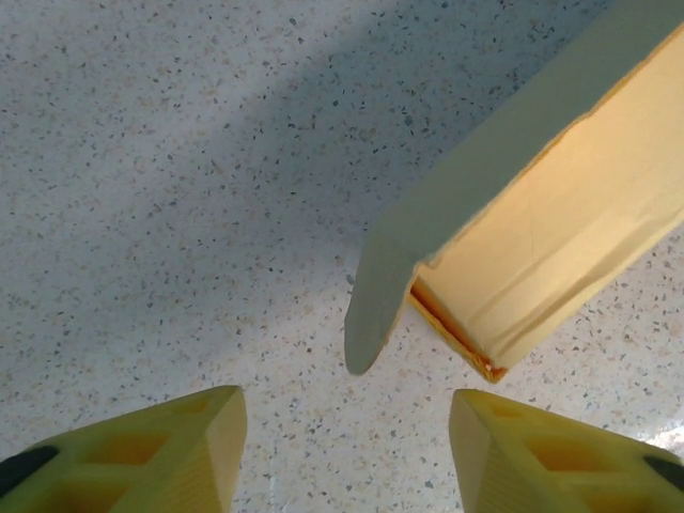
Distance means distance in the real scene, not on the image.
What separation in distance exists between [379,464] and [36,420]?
7.55 inches

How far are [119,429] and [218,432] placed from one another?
0.055 ft

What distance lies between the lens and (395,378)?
203 mm

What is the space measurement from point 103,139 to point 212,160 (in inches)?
2.68

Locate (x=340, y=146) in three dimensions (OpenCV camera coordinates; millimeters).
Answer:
(-1, -56, 214)

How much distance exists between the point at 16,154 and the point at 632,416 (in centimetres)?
35.4

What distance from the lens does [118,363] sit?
225 mm

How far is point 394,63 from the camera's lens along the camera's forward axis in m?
0.213

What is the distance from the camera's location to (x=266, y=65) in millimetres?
223

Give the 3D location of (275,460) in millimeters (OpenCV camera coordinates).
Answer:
(-34, 103, 209)

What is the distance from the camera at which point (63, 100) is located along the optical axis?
0.787 ft

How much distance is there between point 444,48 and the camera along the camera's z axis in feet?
0.688

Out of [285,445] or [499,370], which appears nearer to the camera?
[499,370]

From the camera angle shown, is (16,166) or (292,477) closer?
(292,477)

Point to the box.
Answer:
[566,247]

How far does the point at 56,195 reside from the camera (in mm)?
237

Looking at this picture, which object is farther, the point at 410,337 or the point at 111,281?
the point at 111,281

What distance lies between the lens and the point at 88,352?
228 mm
